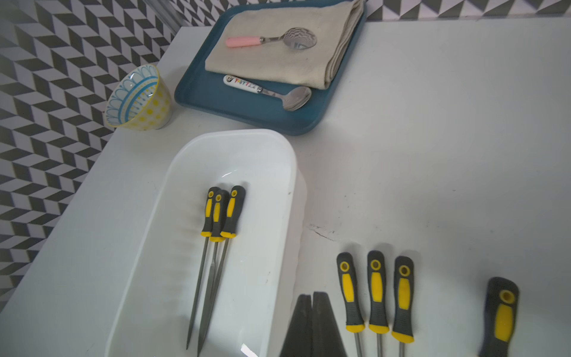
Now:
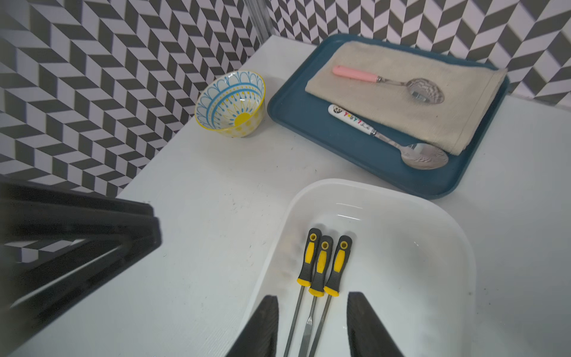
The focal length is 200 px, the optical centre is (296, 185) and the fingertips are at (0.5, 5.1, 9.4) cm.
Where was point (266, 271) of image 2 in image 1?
[150, 226]
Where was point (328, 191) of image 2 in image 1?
[208, 147]
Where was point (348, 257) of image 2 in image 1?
[242, 203]
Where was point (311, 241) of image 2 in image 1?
[209, 198]
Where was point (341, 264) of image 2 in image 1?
[232, 209]
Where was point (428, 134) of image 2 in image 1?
[298, 76]
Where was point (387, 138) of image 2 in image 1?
[271, 92]
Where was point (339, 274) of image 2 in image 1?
[233, 218]
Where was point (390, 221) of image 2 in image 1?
[263, 160]
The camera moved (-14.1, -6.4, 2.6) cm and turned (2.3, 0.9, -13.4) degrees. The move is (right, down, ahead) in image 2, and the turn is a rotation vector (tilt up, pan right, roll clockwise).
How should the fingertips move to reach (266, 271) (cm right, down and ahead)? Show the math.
In image 1: (150, 226)
Lens distortion: small
Without the rotation = (150, 226) rotated by (-2.3, -0.9, 13.4) degrees = (138, 199)
Parallax in x = 138 − 266 = -128 px
Pixels from centre = 138 − 296 = -158 px
Depth = (focal length × move right − pixels from centre × move ahead) / parallax = (200 × (-14.1) − (-158) × 2.6) / (-128) = (-2820 − (-410.8)) / (-128) = -2409.2 / (-128) = 18.8 cm
Right of the camera ≈ -2.8 cm
Down from the camera ≈ 7.5 cm
From the fingertips = (right, down, depth) − fingertips = (-2.8, 7.5, 18.8) − (0.5, 5.1, 9.4) = (-3.3, 2.4, 9.4) cm
Is that point where the fingertips would close? no
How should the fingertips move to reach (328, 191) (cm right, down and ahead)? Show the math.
In image 1: (208, 147)
Lens distortion: small
Without the rotation = (208, 147) rotated by (-2.3, -0.9, 13.4) degrees = (215, 135)
Parallax in x = 215 − 328 = -113 px
Pixels from centre = 215 − 296 = -81 px
Depth = (focal length × move right − pixels from centre × move ahead) / parallax = (200 × (-14.1) − (-81) × 2.6) / (-113) = (-2820 − (-210.6)) / (-113) = -2609.4 / (-113) = 23.1 cm
Right of the camera = (x − centre x) × depth / focal length = (328 − 296) × 23.1 / 200 = 3.7 cm
Down from the camera = (y − centre y) × depth / focal length = (191 − 185) × 23.1 / 200 = 0.7 cm
From the fingertips = (right, down, depth) − fingertips = (3.7, 0.7, 23.1) − (0.5, 5.1, 9.4) = (3.2, -4.4, 13.7) cm
Is that point where the fingertips would close? no
